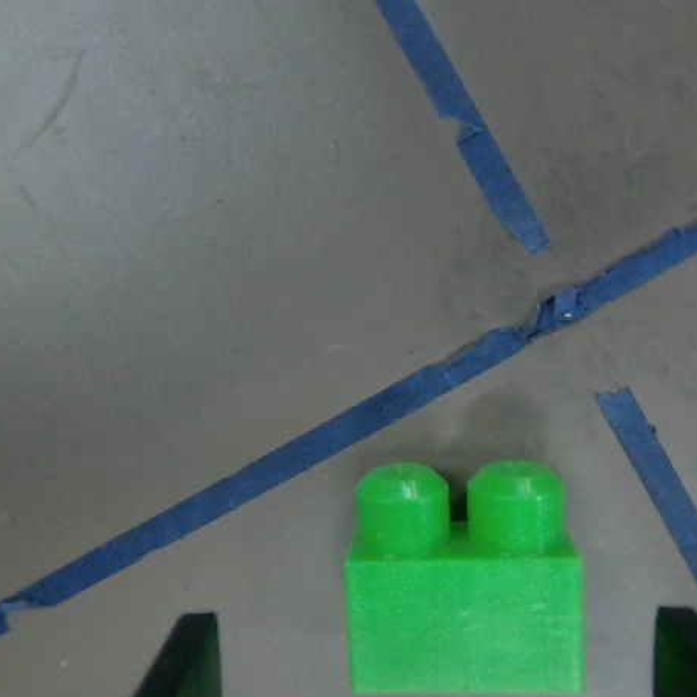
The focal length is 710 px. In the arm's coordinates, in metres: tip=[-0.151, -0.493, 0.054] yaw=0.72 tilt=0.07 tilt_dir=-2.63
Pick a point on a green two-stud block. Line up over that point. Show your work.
Green two-stud block: pixel (471, 606)
Where the gripper would land: (434, 586)
Gap right in the picture ≈ 0.010 m
Gap up in the picture ≈ -0.005 m
Picture right, in the arm's axes = (cos(yaw), sin(yaw)) = (cos(0.72), sin(0.72)) = (0.752, 0.659)
Picture up, in the arm's axes = (-sin(yaw), cos(yaw)) = (-0.659, 0.752)
Move = gap right · picture right + gap up · picture up = 0.010 · (0.752, 0.659) + (-0.005) · (-0.659, 0.752) = (0.011, 0.003) m
New position = tip + move = (-0.151, -0.493) + (0.011, 0.003) = (-0.140, -0.490) m
Length of the move = √(0.011² + 0.003²) = 0.011 m
Lined up to begin with (within 0.02 m)? 0.011 < 0.02, so yes
